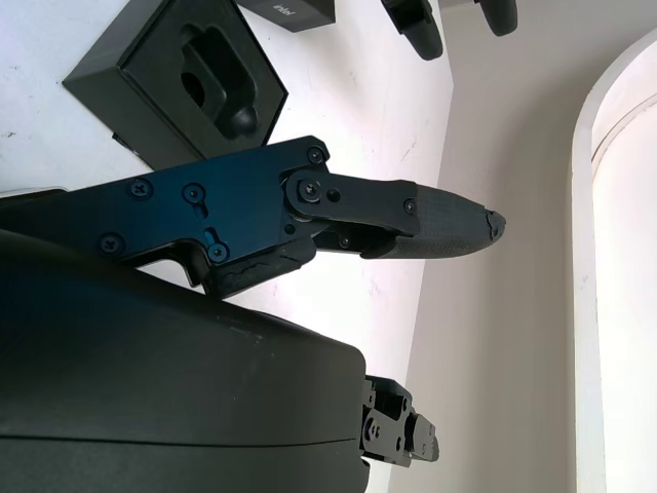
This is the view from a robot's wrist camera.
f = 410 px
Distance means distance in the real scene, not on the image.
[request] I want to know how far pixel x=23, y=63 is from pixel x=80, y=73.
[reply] ~1.9cm.
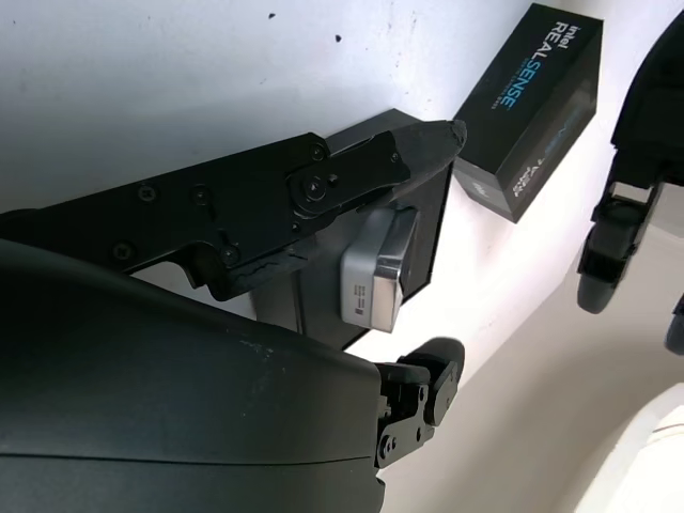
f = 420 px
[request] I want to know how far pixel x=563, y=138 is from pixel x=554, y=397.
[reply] ~79.7cm.
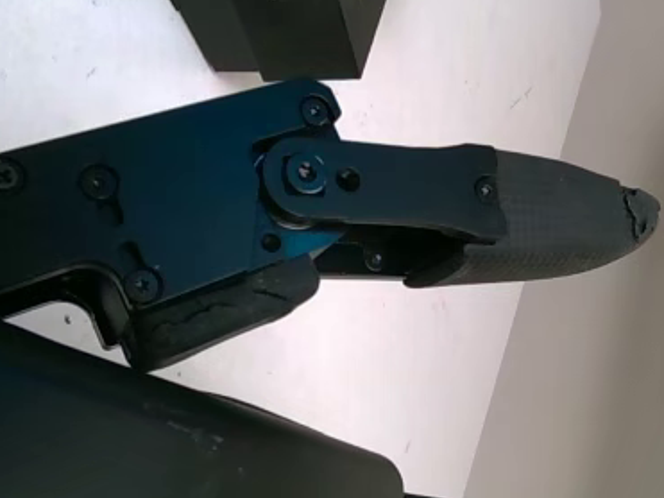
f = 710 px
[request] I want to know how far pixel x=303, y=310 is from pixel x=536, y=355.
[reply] ~51.6cm.
